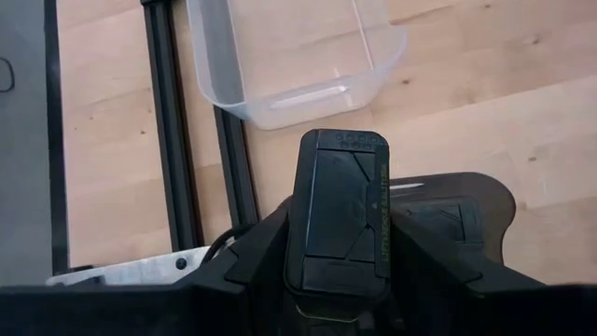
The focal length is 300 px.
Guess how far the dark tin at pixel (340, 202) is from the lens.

It's about 3.5 in away.

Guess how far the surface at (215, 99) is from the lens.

It's about 8.3 in away.

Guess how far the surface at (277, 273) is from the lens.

It's about 3.4 in away.

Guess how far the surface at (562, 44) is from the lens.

It's about 9.9 in away.

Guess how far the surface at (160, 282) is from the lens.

It's about 9.4 in away.

